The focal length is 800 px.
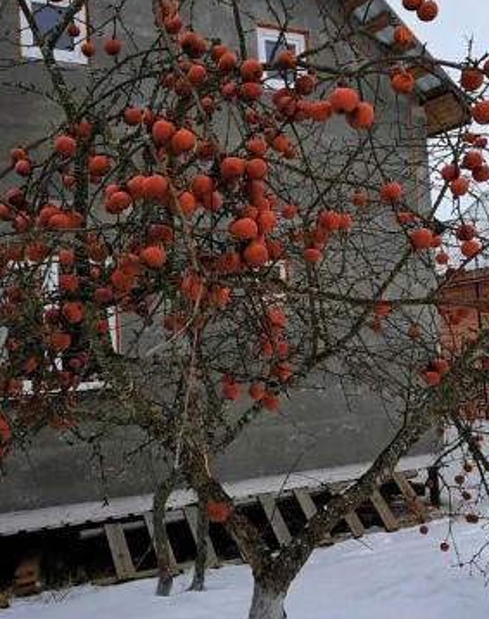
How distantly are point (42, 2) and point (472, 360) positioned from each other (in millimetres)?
4937

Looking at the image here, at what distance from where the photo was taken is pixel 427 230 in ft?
7.54

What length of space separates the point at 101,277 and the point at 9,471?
3.93 meters

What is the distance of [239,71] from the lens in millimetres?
2204

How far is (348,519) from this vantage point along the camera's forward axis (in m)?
7.30

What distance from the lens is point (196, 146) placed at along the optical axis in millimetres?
2104

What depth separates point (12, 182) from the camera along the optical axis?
6.24 m

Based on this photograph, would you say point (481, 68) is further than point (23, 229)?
No

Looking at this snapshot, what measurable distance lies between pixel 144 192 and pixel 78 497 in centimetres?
492

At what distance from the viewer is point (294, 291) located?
2152mm

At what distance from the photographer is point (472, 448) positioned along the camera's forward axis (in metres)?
3.50

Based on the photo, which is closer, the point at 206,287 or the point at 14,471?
the point at 206,287

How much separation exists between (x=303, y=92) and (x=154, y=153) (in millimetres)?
625

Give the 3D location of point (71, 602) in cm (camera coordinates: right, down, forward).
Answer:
(-119, 201, 559)

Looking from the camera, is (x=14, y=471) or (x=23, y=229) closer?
(x=23, y=229)

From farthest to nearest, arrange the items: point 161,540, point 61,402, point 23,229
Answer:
point 161,540
point 61,402
point 23,229

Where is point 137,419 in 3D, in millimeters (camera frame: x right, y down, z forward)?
(-407, 417, 3061)

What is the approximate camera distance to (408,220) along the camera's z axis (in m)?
2.85

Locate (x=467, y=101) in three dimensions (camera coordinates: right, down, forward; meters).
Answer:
(0.64, -0.60, 2.26)

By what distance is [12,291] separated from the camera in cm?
270

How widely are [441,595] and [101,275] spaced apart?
344 centimetres

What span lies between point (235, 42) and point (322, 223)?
17.8ft

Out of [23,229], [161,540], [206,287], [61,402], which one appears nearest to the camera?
[206,287]
